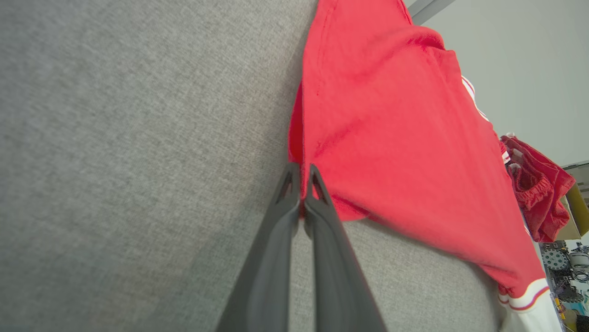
Who's farther from the camera here, the red cloth at pixel x=391, y=139 or pixel x=64, y=127?
=> The red cloth at pixel x=391, y=139 is more distant.
Compared with pixel x=323, y=135, is pixel x=113, y=207 closer to the camera? Yes or no?
=> yes
Which one is more in the foreground, pixel x=198, y=258 or pixel x=408, y=34?
=> Pixel x=198, y=258 sits closer.
Which is closer to the camera if you compare pixel x=142, y=207 and pixel x=240, y=14?
=> Closer: pixel x=142, y=207
What distance is there between the red cloth at pixel x=391, y=139 and pixel x=323, y=135, in m?
=> Looks like 0.065 m.
